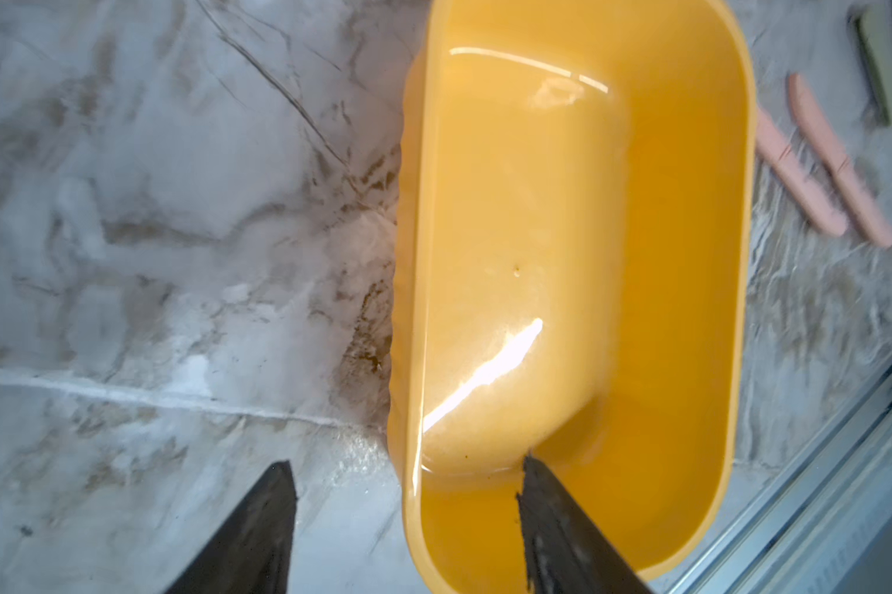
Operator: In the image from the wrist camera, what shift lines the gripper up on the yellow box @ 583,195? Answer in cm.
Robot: 9.8 centimetres to the right; 1.7 centimetres up
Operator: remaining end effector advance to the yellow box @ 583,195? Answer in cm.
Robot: 15.0 centimetres
